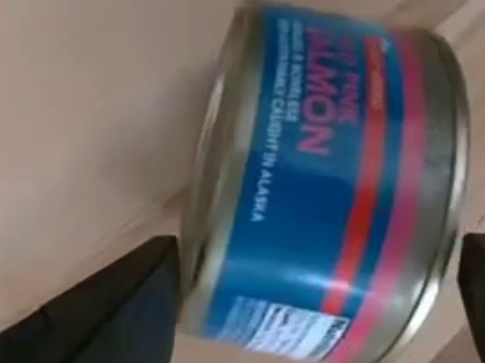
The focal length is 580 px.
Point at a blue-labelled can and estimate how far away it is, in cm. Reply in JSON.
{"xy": [327, 187], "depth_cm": 10.9}
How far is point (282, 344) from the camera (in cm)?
12.1
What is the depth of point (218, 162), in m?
0.110
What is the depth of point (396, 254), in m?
0.112
